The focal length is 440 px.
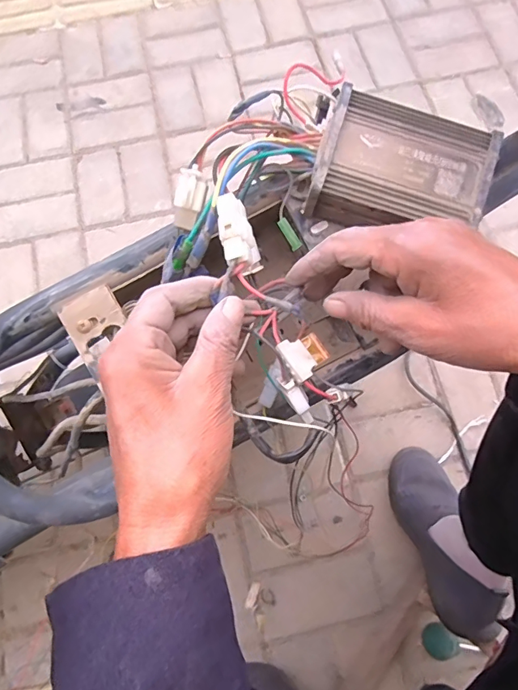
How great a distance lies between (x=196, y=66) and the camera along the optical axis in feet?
3.431

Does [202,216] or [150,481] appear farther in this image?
[202,216]

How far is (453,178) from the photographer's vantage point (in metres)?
0.272

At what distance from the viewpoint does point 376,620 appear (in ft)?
2.274

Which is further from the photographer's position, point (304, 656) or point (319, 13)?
point (319, 13)

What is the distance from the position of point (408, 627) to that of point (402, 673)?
6.8cm

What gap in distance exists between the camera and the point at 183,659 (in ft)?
0.590

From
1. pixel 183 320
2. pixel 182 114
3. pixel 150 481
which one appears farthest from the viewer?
pixel 182 114

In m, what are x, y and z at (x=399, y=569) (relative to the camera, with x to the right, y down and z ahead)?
(0.227, 0.362, 0.712)

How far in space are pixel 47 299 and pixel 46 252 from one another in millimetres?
685

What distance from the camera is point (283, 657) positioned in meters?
0.689

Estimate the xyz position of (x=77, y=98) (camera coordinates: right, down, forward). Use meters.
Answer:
(-0.424, -0.575, 1.031)

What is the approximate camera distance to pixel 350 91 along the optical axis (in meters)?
0.268

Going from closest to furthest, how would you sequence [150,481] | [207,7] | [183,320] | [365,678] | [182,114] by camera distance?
1. [150,481]
2. [183,320]
3. [365,678]
4. [182,114]
5. [207,7]

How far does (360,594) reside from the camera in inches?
27.86

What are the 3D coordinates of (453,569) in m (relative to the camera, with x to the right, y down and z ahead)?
(0.260, 0.300, 0.592)

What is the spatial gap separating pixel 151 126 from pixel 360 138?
0.868 metres

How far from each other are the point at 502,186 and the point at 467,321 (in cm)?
16.0

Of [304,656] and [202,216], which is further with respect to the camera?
[304,656]

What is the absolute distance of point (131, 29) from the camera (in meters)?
1.092

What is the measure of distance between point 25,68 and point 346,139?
3.750 ft

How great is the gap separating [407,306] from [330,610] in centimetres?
64.9

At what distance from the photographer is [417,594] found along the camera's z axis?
2.276ft
